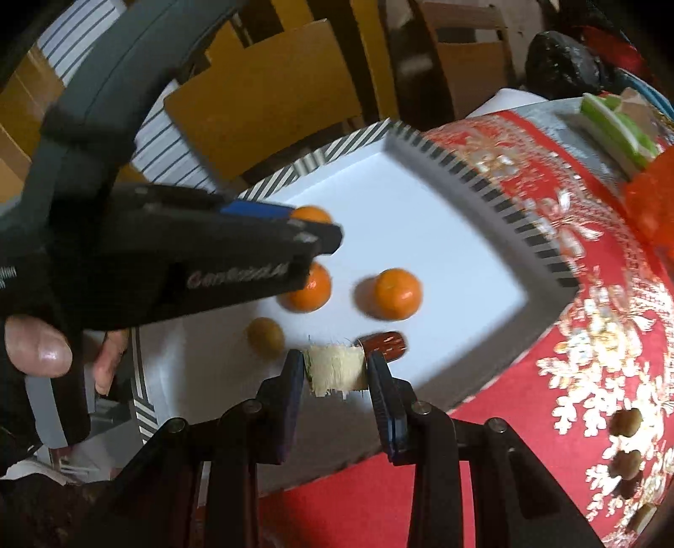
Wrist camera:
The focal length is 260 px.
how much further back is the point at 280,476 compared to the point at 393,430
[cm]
The camera's distance to the point at 280,476 is greater than its distance to the point at 393,430 by 7.0 centimeters.
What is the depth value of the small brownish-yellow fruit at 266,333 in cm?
Looking through the camera, the small brownish-yellow fruit at 266,333 is about 16.4 centimeters away.
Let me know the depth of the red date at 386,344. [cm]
The red date at 386,344 has a depth from the camera of 14.7 centimeters.
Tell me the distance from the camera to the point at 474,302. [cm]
Along the camera's viewing axis, the point at 474,302 is 15.4 centimeters out.
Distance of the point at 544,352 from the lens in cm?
The point at 544,352 sits 12.7 centimeters from the camera.
